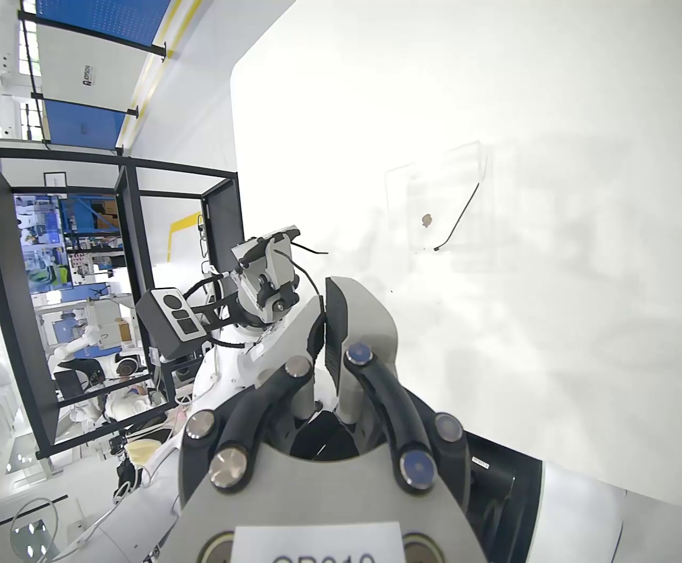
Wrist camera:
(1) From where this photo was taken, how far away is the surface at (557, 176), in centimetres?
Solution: 20.8 cm
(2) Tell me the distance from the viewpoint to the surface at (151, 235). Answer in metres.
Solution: 3.243 m
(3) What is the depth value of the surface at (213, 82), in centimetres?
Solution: 161.0 cm
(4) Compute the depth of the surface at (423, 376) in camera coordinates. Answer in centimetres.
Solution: 32.4 cm
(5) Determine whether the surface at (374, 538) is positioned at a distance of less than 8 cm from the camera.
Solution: yes
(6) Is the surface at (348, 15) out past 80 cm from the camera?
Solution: no
